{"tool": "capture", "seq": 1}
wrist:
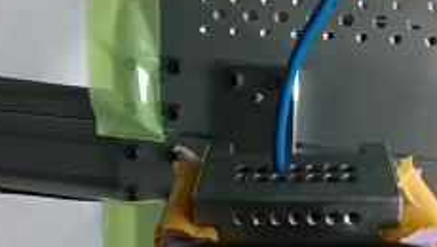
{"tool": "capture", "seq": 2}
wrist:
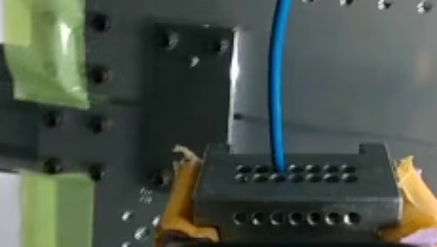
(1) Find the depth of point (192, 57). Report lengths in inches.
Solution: Roughly 12.6 in
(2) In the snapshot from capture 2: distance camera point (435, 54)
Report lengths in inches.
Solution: Roughly 11.1 in
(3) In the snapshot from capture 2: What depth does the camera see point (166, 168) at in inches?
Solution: Roughly 13.5 in
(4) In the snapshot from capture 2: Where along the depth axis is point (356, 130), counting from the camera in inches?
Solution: Roughly 12.0 in
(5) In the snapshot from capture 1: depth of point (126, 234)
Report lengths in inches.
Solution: Roughly 16.4 in
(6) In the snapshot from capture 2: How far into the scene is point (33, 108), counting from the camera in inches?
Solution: Roughly 14.7 in
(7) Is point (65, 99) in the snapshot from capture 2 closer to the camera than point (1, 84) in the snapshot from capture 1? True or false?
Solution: True
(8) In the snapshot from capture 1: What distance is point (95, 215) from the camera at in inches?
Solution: Roughly 16.6 in
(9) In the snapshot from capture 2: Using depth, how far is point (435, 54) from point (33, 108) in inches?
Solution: Roughly 9.6 in
